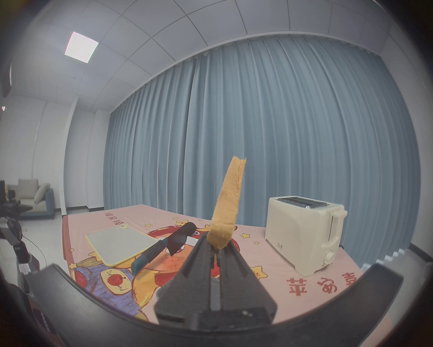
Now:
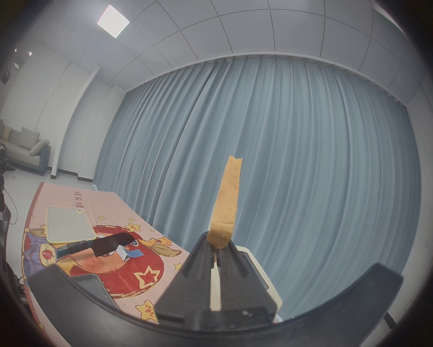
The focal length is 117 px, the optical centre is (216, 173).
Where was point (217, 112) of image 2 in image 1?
[213, 104]
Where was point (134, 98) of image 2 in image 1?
[121, 116]
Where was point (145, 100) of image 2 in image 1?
[134, 114]
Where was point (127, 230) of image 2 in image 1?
[180, 226]
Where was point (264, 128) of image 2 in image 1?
[261, 107]
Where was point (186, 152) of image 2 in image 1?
[196, 148]
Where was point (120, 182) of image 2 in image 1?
[135, 199]
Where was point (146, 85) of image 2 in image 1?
[129, 101]
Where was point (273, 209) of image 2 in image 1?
[291, 173]
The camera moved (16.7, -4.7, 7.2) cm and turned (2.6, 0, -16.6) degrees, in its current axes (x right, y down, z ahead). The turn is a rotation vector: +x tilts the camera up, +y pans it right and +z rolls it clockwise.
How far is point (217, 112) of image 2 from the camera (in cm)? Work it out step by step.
Same point in image 1: (213, 104)
Lens distortion: too large to triangulate
Depth ≈ 113.6 cm
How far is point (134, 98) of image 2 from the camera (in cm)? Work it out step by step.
Same point in image 1: (121, 116)
Lens distortion: too large to triangulate
Depth ≈ 213.0 cm
